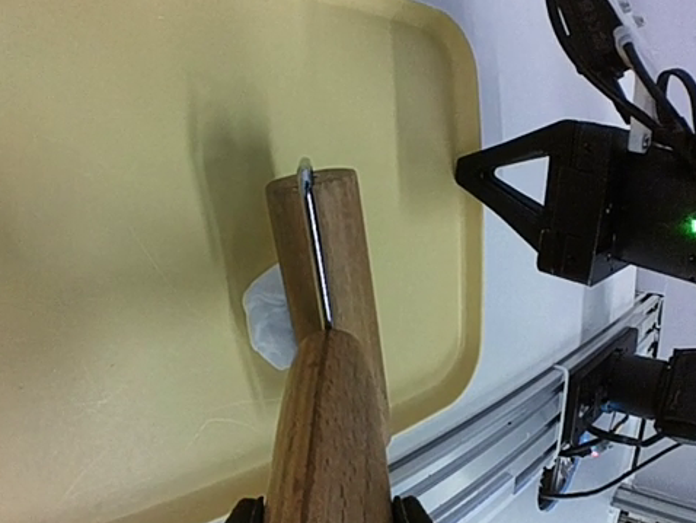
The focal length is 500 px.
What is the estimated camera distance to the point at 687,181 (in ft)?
0.578

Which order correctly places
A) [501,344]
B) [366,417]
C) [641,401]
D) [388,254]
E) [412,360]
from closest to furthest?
[366,417] < [388,254] < [412,360] < [501,344] < [641,401]

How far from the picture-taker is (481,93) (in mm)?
289

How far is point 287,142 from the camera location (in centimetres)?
19.9

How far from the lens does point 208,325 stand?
183 millimetres

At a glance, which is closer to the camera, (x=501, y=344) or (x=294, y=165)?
(x=294, y=165)

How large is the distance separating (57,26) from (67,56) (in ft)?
0.037

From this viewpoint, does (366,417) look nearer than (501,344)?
Yes

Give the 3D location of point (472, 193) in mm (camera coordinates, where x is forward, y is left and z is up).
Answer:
(267, -69, 38)

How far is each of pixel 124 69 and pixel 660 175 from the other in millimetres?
218

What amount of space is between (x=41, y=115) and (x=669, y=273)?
25.5cm

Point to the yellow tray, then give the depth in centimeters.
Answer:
(56, 214), 14.1 centimeters

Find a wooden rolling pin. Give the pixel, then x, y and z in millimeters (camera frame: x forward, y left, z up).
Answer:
(322, 360), at (123, 6, -25)

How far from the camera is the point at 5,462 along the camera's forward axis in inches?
5.18

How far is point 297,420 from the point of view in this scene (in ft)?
0.337

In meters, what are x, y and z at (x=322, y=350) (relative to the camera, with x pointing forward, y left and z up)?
(0.128, 0.007, -0.023)

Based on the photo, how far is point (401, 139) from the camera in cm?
24.4

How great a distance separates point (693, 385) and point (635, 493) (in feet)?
1.204

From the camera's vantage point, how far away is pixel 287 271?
0.152 meters
